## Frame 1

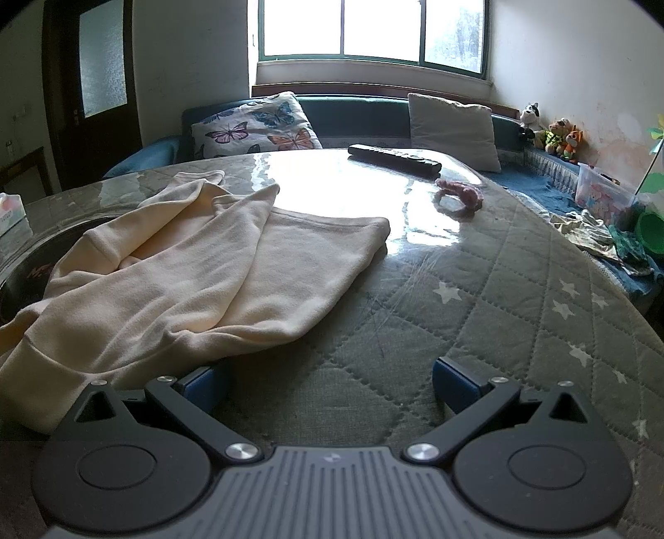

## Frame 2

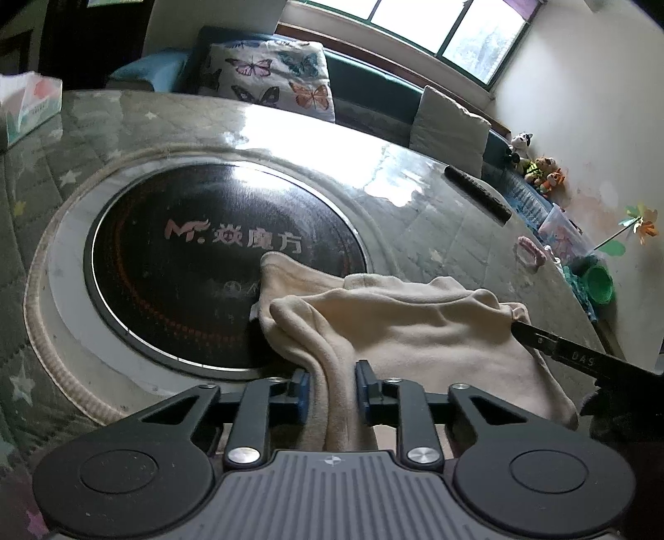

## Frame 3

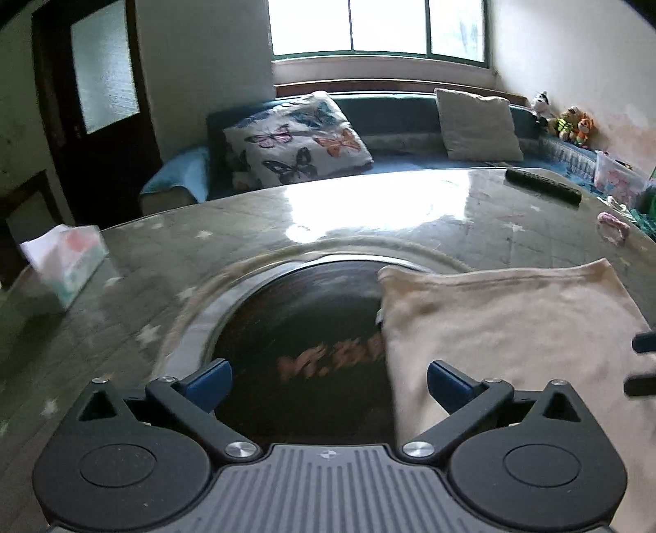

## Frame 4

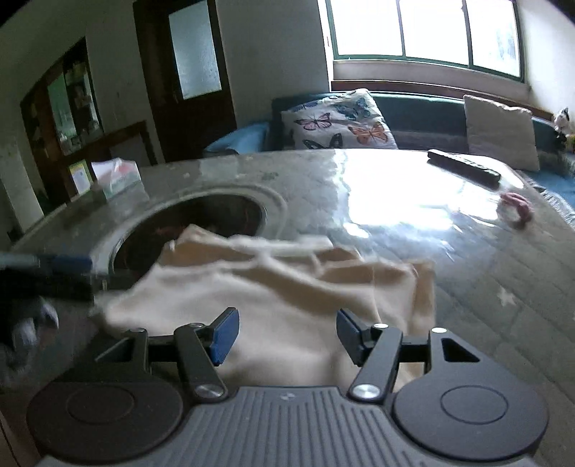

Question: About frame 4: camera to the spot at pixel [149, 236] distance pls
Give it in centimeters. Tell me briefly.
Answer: 36.3 centimeters or so.

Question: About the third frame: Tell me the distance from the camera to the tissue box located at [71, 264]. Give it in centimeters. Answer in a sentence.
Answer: The tissue box located at [71, 264] sits about 27.5 centimeters away.

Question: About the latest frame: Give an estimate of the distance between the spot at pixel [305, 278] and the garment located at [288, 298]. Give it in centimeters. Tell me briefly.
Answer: 2.5 centimeters

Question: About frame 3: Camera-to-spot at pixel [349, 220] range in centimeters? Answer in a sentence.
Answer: It's 36.4 centimeters away.

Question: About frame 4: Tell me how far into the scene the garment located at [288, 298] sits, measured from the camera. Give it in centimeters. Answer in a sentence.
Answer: I'd estimate 18.6 centimeters.

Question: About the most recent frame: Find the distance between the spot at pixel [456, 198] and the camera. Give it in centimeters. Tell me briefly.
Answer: Close to 33.2 centimeters.

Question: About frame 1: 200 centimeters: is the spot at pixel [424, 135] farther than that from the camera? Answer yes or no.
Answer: no

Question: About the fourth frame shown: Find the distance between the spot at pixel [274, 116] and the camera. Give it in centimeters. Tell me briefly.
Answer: Estimated at 170.4 centimeters.

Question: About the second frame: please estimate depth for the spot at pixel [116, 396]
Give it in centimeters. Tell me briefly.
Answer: Roughly 12.5 centimeters.

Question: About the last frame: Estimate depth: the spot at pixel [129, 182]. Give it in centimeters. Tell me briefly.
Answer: Somewhere near 57.8 centimeters.

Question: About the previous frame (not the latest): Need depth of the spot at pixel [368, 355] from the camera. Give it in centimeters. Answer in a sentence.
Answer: I'd estimate 21.7 centimeters.

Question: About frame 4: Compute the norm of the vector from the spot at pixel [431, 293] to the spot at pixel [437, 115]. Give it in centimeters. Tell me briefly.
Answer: approx 175.4 centimeters

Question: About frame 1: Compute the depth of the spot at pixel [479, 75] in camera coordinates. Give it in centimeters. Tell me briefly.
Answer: 210.3 centimeters.

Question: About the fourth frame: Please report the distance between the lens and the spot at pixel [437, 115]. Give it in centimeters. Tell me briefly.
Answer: Roughly 139.6 centimeters.

